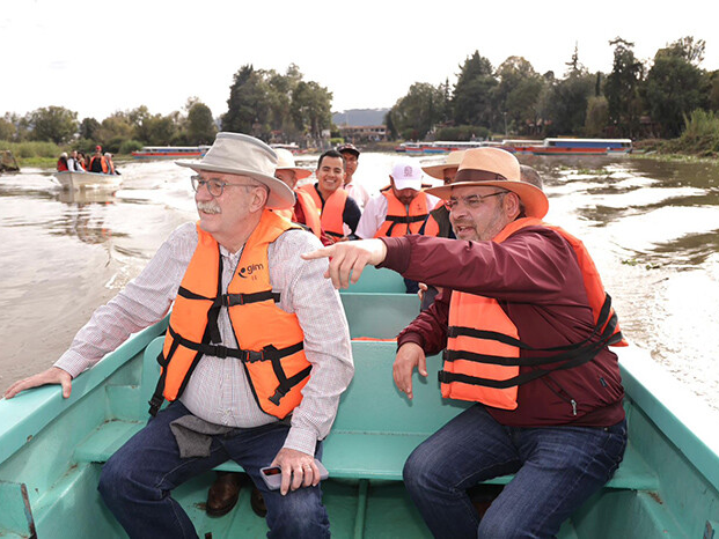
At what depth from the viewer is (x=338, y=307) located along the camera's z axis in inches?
69.6

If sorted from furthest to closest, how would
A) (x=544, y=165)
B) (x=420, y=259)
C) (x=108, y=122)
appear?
(x=108, y=122), (x=544, y=165), (x=420, y=259)

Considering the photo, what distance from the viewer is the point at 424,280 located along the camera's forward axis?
1380mm

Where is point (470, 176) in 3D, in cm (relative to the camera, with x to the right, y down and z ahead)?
(38, -32, 188)

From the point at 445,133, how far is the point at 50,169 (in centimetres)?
4868

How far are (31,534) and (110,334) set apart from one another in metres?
0.67

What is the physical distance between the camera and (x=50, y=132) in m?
72.8

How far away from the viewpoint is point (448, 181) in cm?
377

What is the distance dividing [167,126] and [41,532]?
247ft

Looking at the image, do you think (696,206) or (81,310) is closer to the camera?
(81,310)

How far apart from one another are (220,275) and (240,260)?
0.09 metres

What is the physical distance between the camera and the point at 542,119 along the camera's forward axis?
60.7 meters

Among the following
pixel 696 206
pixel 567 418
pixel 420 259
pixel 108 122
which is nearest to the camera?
pixel 420 259

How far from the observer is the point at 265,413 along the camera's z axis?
1.80 metres

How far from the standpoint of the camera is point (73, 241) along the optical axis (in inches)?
422

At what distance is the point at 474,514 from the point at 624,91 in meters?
51.7

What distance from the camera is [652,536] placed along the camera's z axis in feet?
5.54

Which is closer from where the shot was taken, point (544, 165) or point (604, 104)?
point (544, 165)

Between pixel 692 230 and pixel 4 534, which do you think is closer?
pixel 4 534

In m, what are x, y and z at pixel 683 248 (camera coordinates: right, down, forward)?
(5.52, -0.36, 9.37)

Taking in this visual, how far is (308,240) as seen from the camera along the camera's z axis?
1883 millimetres

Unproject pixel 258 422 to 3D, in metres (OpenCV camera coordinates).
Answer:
(-0.34, 0.52, 1.81)

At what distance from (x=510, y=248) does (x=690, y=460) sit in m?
0.80
